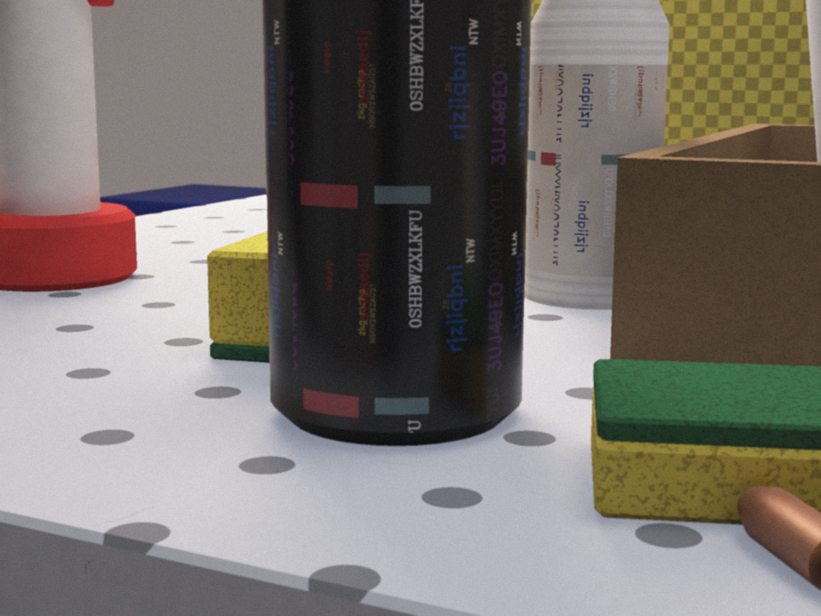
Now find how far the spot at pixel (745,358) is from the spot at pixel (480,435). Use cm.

12

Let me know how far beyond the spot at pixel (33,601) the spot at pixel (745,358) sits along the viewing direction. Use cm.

13

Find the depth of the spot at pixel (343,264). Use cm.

33

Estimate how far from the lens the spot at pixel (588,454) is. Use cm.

34

